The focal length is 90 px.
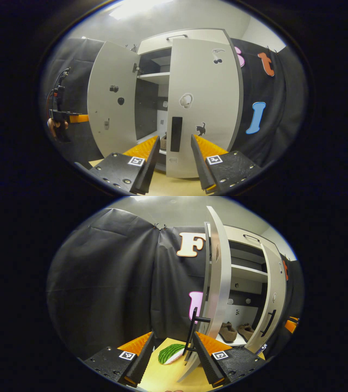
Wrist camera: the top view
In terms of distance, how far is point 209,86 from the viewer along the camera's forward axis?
24.5cm

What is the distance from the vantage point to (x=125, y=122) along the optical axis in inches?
14.79

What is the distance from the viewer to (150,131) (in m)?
0.62

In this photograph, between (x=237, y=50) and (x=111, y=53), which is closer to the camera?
(x=111, y=53)

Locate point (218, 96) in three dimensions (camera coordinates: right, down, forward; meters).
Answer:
(0.132, -0.013, 0.243)

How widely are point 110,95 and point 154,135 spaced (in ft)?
1.46

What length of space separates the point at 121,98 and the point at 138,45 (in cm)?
41.5

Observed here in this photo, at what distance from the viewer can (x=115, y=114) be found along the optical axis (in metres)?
0.32

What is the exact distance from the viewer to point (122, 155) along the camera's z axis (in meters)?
0.07

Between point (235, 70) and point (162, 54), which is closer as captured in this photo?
point (235, 70)

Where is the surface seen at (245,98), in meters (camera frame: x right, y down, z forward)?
(0.495, -0.018, 0.473)

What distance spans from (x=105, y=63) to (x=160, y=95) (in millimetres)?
497

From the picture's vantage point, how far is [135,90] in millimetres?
439

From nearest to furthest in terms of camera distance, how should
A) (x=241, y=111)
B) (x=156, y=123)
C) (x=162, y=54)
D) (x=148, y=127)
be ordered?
(x=241, y=111), (x=162, y=54), (x=148, y=127), (x=156, y=123)

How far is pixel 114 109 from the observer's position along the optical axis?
322 mm

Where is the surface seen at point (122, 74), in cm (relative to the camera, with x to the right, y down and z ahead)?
(-24.6, -13.7, 34.8)

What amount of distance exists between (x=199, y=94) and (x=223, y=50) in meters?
0.22

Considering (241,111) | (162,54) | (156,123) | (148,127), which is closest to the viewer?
(241,111)

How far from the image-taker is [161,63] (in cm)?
62.4

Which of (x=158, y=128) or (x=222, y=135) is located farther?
(x=158, y=128)

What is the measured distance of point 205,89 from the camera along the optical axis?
0.806ft

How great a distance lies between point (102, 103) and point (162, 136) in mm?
484

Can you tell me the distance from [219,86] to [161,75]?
0.926 ft
